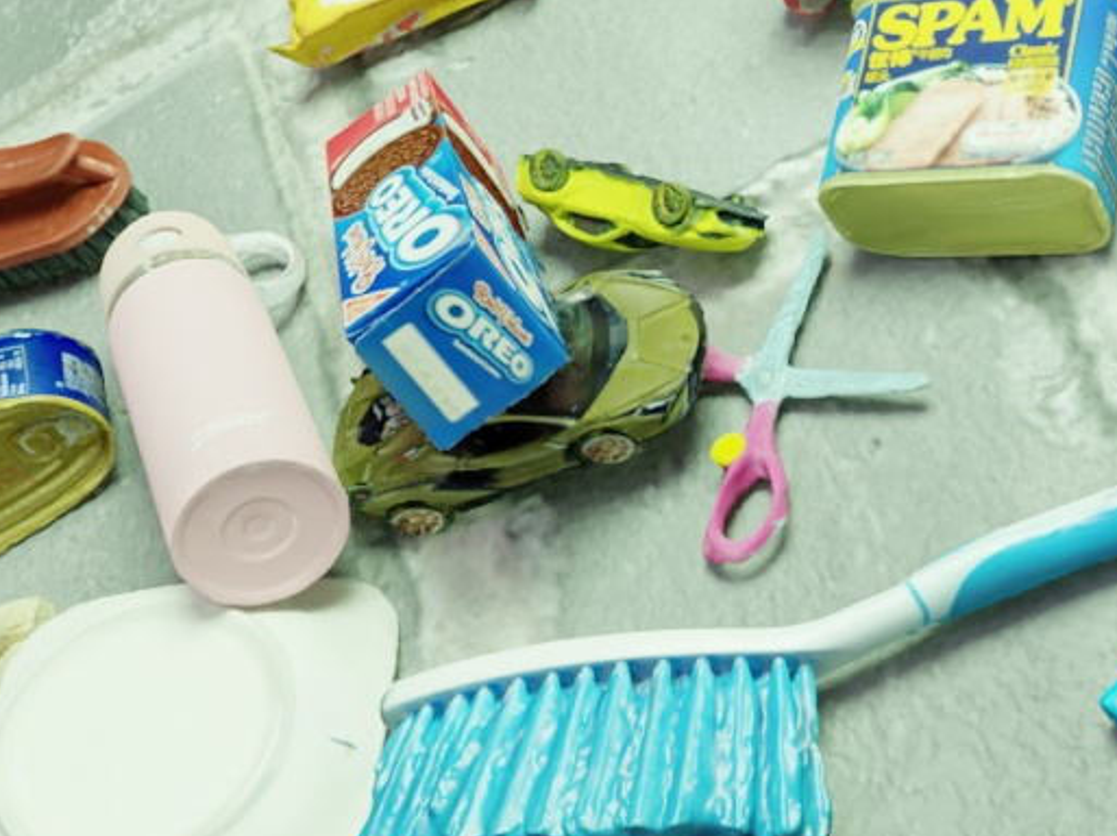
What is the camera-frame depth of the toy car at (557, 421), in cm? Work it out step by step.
Edges: (340, 480), (704, 328)
Real size across the line of sight ≈ 14.3 cm
Size in the image = sqrt((704 - 340)^2 + (480 - 328)^2) = 394 px
Focal length ≈ 2000 px
Depth = focal length * real size / size in the image = 2000 * 14.3 / 394 = 72.6 cm
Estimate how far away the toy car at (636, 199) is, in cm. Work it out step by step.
Edges: (515, 178), (761, 239)
Real size across the line of sight ≈ 9.5 cm
Size in the image = sqrt((761 - 515)^2 + (239 - 178)^2) = 253 px
Depth = focal length * real size / size in the image = 2000 * 9.5 / 253 = 75.1 cm
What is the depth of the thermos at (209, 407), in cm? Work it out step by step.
Edges: (152, 213), (282, 602)
Real size across the line of sight ≈ 16.0 cm
Size in the image = sqrt((282 - 152)^2 + (602 - 213)^2) = 410 px
Depth = focal length * real size / size in the image = 2000 * 16.0 / 410 = 78.0 cm
